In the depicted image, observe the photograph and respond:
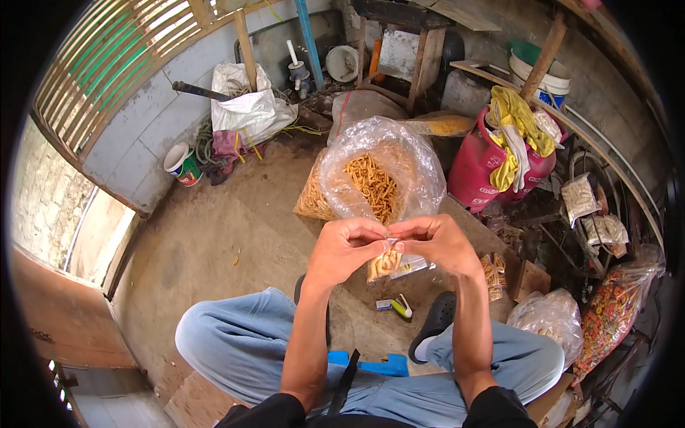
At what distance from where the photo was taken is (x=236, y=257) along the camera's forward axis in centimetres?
81.2

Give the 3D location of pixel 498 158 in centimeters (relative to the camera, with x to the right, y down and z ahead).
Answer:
(42.1, -17.7, 47.9)

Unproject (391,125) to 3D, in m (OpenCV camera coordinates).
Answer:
(0.131, -0.275, 0.572)

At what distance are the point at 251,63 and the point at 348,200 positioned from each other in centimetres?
83.2

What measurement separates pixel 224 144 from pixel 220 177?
0.164 m

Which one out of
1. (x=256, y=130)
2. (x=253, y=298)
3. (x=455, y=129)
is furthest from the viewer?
(x=256, y=130)

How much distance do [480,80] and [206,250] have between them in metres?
1.532

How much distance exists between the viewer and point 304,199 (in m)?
0.778

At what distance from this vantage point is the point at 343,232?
0.300 m

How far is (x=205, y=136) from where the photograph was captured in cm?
86.5

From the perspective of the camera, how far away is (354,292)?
0.743 meters

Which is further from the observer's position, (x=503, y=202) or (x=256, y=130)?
(x=256, y=130)

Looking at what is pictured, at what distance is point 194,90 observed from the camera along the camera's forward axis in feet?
1.680

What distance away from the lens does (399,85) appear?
1.309 m

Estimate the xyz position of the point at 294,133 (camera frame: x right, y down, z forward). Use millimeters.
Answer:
(-258, -452, 1025)

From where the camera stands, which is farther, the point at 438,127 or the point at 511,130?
the point at 438,127

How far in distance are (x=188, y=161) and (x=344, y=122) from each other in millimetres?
798

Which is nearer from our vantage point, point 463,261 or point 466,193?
point 463,261

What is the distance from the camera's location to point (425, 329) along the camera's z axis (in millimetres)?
633

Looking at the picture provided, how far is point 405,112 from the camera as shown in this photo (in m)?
0.898

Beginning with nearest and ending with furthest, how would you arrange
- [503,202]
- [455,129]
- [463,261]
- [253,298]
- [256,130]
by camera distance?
[463,261]
[253,298]
[455,129]
[503,202]
[256,130]

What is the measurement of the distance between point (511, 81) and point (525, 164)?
1.470 feet

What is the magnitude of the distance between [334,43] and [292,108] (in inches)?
29.40
